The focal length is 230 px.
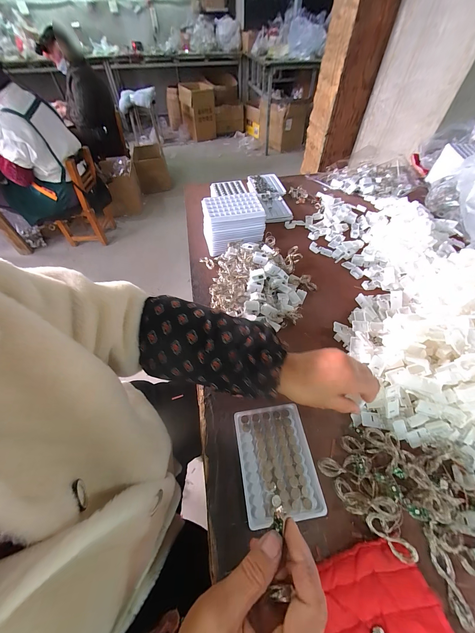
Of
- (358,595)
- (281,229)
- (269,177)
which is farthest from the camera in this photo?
(269,177)

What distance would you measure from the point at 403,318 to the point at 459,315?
6.9 centimetres

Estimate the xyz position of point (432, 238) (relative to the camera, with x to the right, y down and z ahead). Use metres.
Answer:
(0.435, -0.174, 0.521)

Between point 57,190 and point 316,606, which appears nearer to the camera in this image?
point 316,606

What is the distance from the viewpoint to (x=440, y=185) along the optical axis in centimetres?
63.0

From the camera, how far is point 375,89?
1.021 m

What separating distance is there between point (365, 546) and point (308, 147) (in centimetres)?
164.2

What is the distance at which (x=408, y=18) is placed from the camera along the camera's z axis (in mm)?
837

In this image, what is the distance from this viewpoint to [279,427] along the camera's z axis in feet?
1.089

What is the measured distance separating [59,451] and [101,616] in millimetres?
127

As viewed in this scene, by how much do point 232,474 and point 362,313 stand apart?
1.125ft

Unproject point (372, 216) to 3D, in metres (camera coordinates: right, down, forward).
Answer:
(0.377, -0.278, 0.650)

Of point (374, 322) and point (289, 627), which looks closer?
point (289, 627)

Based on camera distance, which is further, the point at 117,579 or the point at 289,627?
the point at 117,579

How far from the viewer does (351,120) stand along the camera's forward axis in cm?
117.8

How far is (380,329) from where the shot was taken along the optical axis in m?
0.407

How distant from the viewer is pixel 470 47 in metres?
0.689

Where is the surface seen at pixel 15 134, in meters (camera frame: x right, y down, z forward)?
(-1.106, -0.907, 1.159)

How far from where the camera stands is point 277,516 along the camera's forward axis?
182 millimetres

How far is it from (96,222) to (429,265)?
6.170 feet

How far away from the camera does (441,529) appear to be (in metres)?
0.267

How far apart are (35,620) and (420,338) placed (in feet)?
1.557

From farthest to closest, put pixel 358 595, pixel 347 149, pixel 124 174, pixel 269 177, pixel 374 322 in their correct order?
pixel 124 174 > pixel 347 149 > pixel 269 177 > pixel 374 322 > pixel 358 595
